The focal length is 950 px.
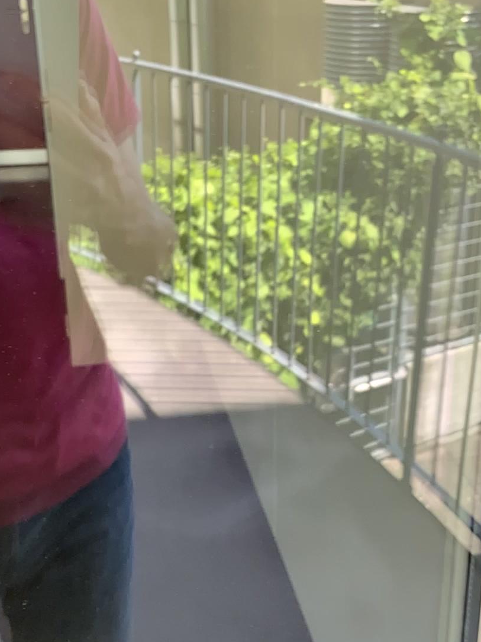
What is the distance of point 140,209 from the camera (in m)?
0.95

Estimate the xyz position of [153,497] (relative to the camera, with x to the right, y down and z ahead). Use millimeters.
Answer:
(-254, 516, 2802)

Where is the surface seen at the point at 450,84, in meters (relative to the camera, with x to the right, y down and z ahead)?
(0.24, -0.27, 1.06)

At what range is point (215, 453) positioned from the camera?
299 centimetres

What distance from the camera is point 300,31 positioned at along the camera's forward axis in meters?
1.75

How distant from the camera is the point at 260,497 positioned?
2409mm

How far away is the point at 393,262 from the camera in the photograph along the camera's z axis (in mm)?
1427

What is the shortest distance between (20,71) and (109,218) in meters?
0.20

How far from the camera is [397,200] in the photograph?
1.38m

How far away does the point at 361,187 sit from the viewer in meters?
1.55

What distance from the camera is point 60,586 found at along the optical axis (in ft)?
3.79

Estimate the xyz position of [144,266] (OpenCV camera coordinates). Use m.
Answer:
(-0.10, -0.06, 1.01)

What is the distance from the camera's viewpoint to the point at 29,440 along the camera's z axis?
104cm

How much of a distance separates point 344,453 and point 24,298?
0.93 metres
